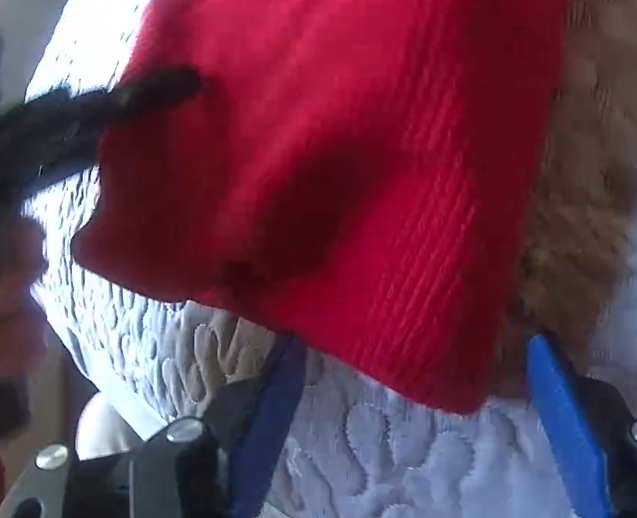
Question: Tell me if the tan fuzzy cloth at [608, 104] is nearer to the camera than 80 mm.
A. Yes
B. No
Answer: B. No

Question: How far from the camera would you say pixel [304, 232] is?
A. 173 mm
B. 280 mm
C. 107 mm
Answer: A. 173 mm

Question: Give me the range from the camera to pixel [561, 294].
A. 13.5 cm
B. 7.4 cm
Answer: A. 13.5 cm

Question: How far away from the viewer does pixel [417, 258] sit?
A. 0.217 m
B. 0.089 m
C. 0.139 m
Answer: C. 0.139 m

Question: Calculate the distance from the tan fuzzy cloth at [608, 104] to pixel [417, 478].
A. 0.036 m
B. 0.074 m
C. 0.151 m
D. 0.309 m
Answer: C. 0.151 m

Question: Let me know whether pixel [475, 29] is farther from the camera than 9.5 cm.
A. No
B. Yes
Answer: B. Yes

